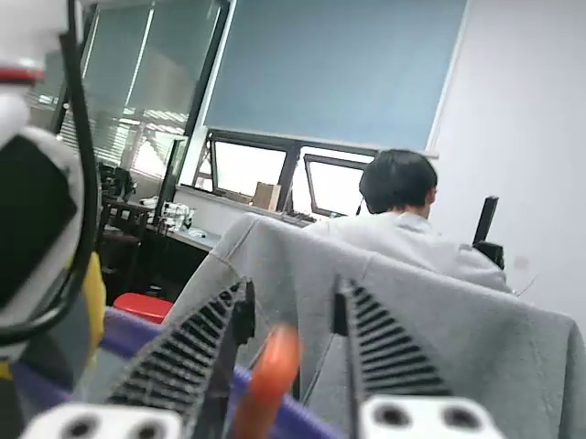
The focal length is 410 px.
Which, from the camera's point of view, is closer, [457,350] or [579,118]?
[457,350]

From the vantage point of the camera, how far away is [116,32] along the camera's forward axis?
3130 millimetres

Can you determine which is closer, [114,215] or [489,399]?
[489,399]

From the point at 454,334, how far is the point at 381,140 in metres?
2.023

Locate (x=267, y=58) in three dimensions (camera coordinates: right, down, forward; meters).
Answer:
(-0.142, -1.129, 2.984)

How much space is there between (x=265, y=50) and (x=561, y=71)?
187.4 centimetres

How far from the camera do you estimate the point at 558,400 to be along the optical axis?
1.606 feet

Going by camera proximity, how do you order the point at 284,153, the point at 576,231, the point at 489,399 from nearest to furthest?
the point at 489,399, the point at 576,231, the point at 284,153

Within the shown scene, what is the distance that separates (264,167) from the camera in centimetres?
286.0

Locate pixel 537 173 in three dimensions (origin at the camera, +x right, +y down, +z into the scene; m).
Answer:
(1.140, -0.192, 1.902)

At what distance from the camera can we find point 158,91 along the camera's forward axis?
322.7 centimetres

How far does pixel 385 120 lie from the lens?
2405 millimetres

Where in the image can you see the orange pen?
(266, 385)

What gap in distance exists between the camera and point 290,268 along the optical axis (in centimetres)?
57.7

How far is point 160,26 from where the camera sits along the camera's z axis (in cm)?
319.4

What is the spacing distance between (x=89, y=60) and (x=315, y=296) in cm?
322.1

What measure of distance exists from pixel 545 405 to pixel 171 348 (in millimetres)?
546

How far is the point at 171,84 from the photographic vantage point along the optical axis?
324.1cm
